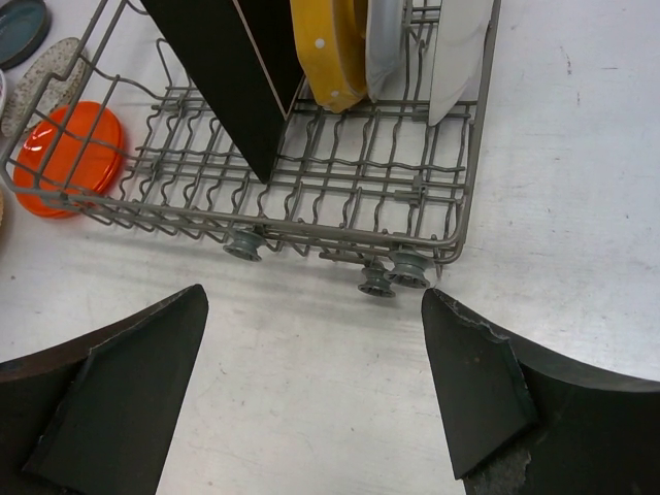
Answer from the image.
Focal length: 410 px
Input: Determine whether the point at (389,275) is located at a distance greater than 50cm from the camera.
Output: No
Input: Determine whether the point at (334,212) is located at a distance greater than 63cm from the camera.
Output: No
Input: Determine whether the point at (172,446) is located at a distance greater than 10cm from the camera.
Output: Yes
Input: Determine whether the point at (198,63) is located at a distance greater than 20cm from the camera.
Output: Yes
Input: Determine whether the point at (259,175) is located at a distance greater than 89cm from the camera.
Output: No
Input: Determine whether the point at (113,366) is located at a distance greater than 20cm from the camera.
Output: No
